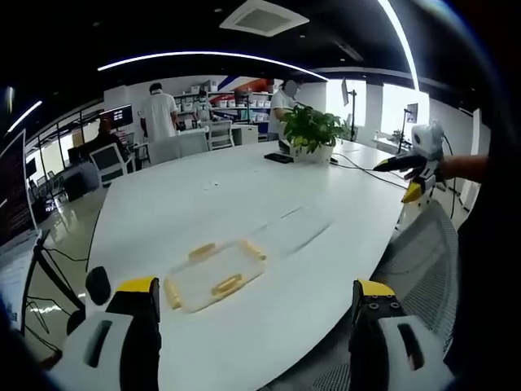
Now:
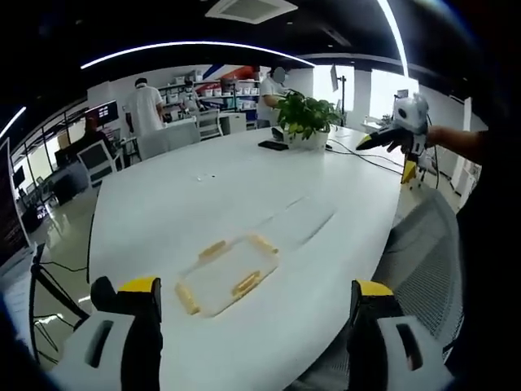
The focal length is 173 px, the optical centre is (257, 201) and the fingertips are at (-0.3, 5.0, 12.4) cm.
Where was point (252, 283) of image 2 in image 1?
[234, 285]
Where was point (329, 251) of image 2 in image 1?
[319, 261]
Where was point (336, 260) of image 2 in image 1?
[326, 270]
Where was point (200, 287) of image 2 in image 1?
[187, 284]
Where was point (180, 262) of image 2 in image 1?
[172, 260]
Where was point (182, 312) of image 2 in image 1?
[166, 306]
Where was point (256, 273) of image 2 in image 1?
[237, 276]
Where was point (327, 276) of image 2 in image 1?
[314, 286]
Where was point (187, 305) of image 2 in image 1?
[171, 300]
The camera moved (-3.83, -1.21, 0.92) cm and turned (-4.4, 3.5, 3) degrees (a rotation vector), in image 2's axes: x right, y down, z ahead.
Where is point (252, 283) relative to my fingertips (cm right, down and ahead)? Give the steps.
Same point in image 1: (234, 285)
Lens distortion: small
Without the rotation = (234, 285) rotated by (4.4, -3.5, -3) degrees = (228, 271)
Shift in x = 228 − 252 = -24 px
Pixels from centre = 228 − 257 = -29 px
Depth = (focal length × move right − pixels from centre × move ahead) ÷ shift = (173 × (-3.83) − (-29) × 0.92) ÷ (-24) = (-662.59 − (-26.68)) ÷ (-24) = -635.91 ÷ (-24) = 26.5 cm
Right of the camera ≈ -0.7 cm
Down from the camera ≈ 13.6 cm
From the fingertips = (right, down, depth) − fingertips = (-0.7, 13.6, 26.5) − (-0.3, 5.0, 12.4) = (-0.4, 8.6, 14.1) cm
Between the fingers? no
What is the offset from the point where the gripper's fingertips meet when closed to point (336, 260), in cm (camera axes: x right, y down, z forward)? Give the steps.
Same point in image 1: (326, 270)
Lens distortion: too large to triangulate
Depth ≈ 30.8 cm
Right of the camera ≈ 16.1 cm
Down from the camera ≈ 11.8 cm
From the fingertips = (right, down, depth) − fingertips = (16.1, 11.8, 30.8) − (-0.3, 5.0, 12.4) = (16.4, 6.8, 18.4) cm
Between the fingers? no
